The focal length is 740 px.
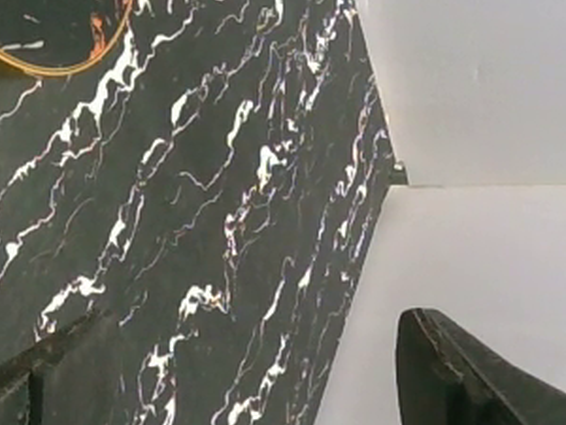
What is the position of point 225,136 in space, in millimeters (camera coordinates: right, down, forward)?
(-41, -54, 535)

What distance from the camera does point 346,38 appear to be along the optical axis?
2.525ft

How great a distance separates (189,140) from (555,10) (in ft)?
1.53

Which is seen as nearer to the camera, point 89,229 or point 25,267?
point 25,267

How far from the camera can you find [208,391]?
0.51 m

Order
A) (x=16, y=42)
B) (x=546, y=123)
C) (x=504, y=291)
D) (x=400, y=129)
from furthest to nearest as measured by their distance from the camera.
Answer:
(x=400, y=129) → (x=546, y=123) → (x=504, y=291) → (x=16, y=42)

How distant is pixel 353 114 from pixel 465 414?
0.70 metres

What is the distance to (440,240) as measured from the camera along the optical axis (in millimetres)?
885

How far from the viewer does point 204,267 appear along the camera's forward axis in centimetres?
50.5

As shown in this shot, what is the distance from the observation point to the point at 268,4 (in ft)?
1.97

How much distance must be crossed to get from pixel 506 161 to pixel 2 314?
0.71 metres

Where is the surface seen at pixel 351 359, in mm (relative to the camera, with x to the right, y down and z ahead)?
(71, 152, 762)

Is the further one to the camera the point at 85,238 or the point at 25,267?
the point at 85,238

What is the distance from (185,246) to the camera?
1.591 feet

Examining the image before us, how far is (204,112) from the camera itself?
507mm

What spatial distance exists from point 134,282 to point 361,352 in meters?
0.40

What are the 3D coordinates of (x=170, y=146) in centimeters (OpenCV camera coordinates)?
(-7.0, -4.1, 47.0)

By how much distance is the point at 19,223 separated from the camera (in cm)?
35.1

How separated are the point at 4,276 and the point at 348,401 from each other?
46.3 centimetres

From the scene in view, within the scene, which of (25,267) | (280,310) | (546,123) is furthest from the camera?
(546,123)

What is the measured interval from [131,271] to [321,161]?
0.31 meters

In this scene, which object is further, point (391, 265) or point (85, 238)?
point (391, 265)

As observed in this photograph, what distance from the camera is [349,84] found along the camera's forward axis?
30.76 inches
